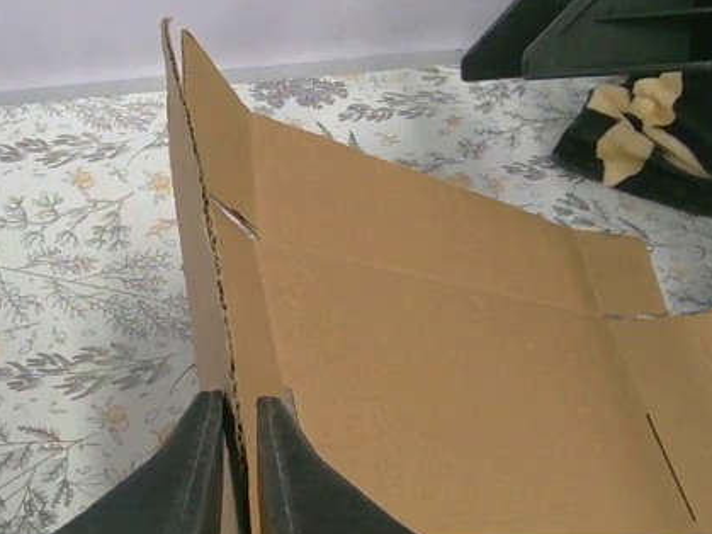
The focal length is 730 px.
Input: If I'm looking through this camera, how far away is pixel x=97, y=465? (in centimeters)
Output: 38.5
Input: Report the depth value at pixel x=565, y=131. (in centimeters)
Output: 61.2
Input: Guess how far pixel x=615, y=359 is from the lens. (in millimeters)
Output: 446
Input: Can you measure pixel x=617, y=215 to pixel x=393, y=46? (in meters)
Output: 0.252
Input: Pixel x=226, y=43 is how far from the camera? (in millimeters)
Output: 630
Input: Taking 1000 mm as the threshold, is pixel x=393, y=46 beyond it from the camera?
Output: no
